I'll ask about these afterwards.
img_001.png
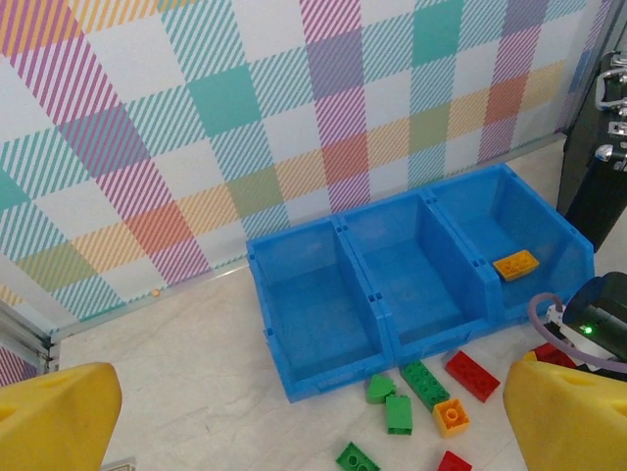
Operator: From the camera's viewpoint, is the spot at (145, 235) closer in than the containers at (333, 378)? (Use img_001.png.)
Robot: No.
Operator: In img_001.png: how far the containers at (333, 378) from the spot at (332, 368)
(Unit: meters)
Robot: 0.061
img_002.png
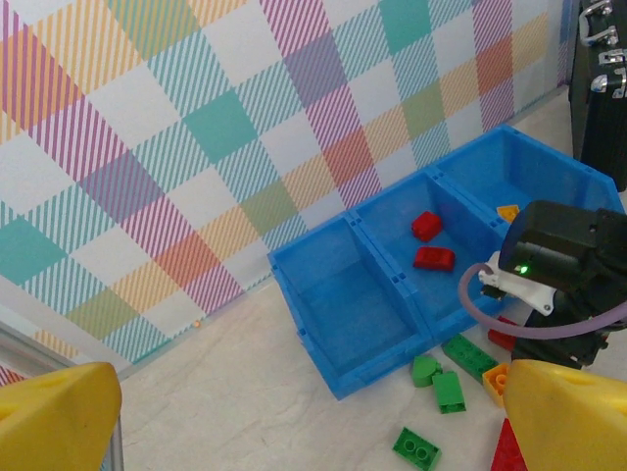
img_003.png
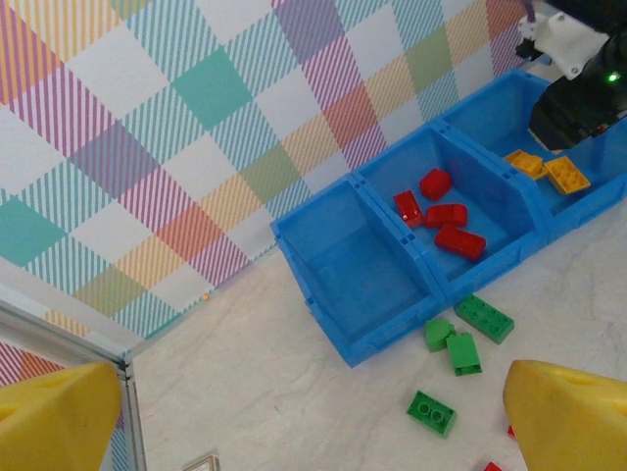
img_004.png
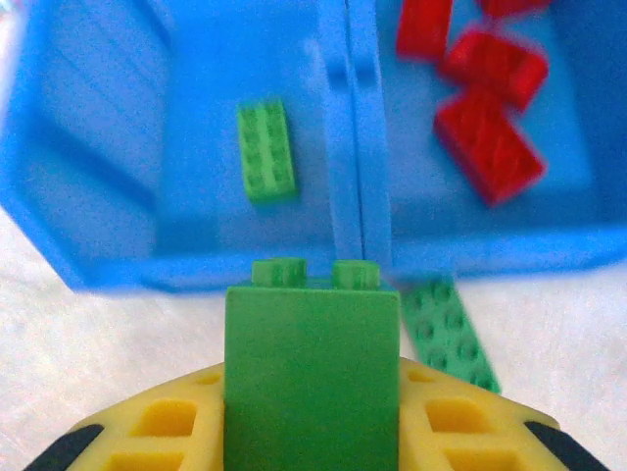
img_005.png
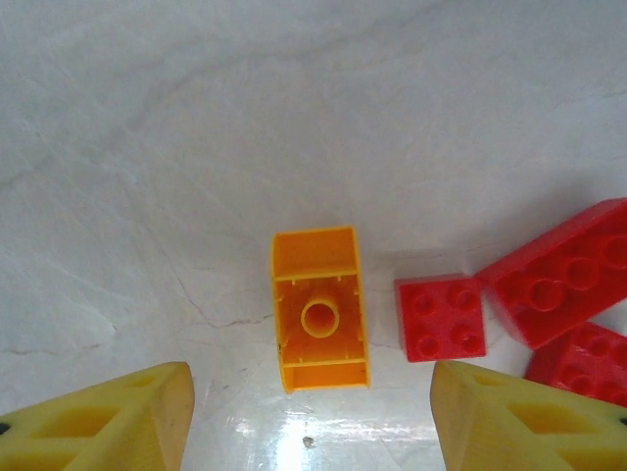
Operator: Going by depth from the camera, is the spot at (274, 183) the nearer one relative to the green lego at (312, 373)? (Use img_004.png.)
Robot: No.
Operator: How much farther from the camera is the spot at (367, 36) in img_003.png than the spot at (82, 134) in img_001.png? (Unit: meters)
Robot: 0.103
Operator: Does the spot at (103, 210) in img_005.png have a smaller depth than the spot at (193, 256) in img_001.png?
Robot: Yes.
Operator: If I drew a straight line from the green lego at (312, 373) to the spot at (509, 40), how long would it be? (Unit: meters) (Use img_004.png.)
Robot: 0.257
